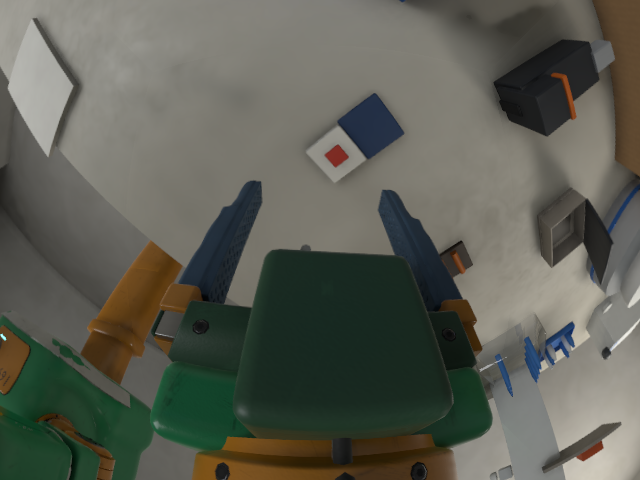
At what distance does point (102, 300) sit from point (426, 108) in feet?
8.906

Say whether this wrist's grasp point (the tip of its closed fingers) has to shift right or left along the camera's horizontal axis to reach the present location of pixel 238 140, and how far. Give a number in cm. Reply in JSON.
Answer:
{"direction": "left", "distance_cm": 8.5}

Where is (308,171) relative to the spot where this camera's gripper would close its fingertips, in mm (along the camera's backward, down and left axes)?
(-89, -42, 13)

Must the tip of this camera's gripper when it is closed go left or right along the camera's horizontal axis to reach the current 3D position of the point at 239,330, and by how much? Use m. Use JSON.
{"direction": "left", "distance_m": 0.021}

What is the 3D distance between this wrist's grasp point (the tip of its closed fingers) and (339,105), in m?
0.111

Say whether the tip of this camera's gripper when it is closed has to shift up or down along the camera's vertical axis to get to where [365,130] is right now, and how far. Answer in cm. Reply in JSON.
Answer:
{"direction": "up", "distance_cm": 7.6}

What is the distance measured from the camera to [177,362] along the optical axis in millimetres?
48

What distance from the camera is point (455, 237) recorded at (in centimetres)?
30.5

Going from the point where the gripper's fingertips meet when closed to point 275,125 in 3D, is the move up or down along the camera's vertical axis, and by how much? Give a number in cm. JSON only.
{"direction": "up", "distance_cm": 8.3}

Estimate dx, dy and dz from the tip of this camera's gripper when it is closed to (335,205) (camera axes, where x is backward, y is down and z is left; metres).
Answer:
(-0.113, -0.009, -0.017)

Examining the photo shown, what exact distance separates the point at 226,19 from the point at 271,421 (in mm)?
277

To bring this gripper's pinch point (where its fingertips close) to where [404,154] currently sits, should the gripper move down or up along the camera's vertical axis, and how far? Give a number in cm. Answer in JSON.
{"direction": "up", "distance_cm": 6.0}

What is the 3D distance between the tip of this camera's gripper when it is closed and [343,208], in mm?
118

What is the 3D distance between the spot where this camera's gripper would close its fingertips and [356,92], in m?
0.121

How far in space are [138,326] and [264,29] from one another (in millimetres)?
571

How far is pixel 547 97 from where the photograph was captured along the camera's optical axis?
0.126 meters

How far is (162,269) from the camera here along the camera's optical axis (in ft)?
1.799

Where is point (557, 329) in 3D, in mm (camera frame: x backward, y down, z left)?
(-536, 310, -824)

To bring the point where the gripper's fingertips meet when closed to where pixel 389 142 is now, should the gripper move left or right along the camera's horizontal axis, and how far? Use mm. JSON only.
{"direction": "right", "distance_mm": 69}

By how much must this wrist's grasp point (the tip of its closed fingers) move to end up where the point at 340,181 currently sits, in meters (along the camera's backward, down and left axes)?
(-0.095, -0.033, -0.021)
